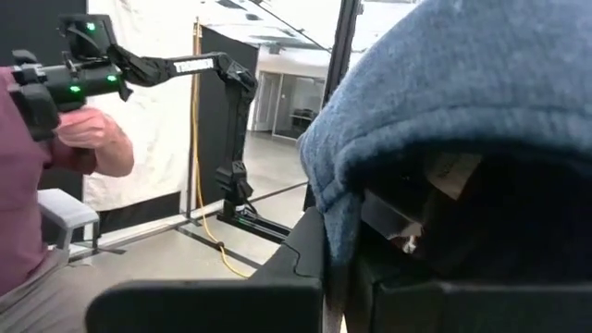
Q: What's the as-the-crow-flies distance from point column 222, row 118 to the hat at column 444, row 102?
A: 2.830m
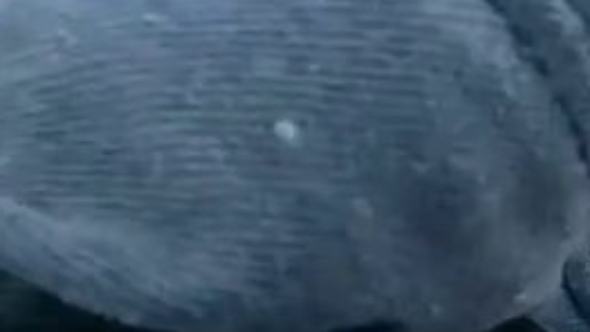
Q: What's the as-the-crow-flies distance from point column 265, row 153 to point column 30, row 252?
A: 0.024m
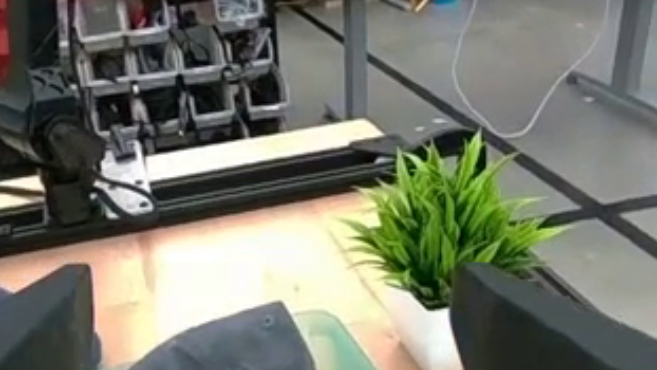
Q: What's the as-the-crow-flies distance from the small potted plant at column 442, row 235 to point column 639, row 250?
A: 1.999m
